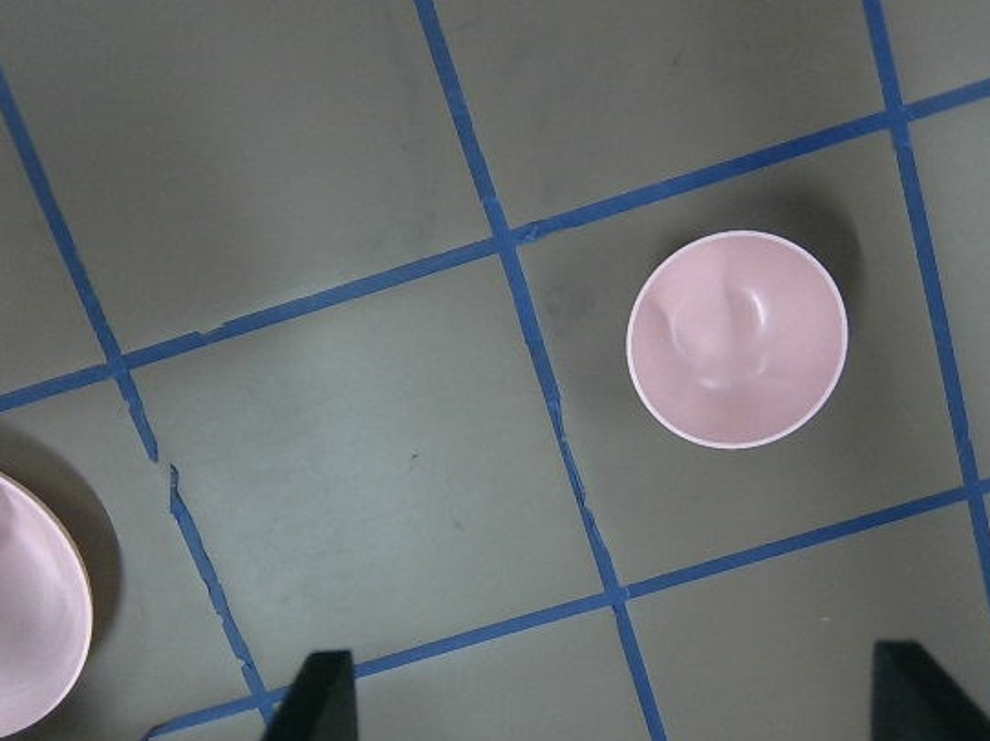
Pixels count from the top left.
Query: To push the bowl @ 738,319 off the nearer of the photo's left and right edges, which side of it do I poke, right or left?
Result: Left
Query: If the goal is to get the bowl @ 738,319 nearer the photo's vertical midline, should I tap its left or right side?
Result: Right
